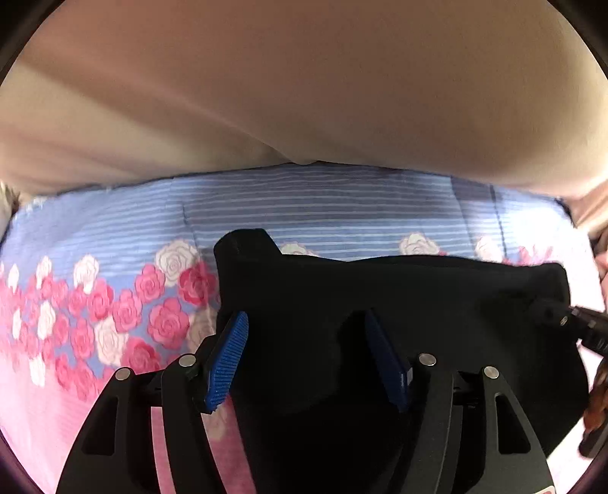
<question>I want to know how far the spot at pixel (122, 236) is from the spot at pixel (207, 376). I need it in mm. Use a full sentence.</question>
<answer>The actual distance between the spot at pixel (122, 236) and the spot at pixel (207, 376) is close to 181mm.</answer>
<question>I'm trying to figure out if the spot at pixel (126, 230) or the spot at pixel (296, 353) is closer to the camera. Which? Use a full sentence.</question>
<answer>Of the spot at pixel (296, 353) and the spot at pixel (126, 230), the one nearer the lens is the spot at pixel (296, 353).</answer>
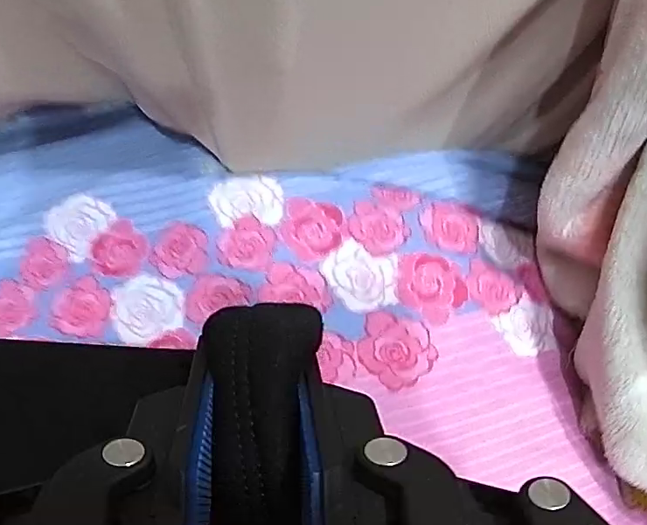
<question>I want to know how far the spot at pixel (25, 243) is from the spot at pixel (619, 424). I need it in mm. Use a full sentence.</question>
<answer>The actual distance between the spot at pixel (25, 243) and the spot at pixel (619, 424) is close to 319mm.</answer>
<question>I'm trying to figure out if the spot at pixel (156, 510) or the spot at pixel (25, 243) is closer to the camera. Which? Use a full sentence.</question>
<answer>Of the spot at pixel (25, 243) and the spot at pixel (156, 510), the one nearer the lens is the spot at pixel (156, 510).</answer>
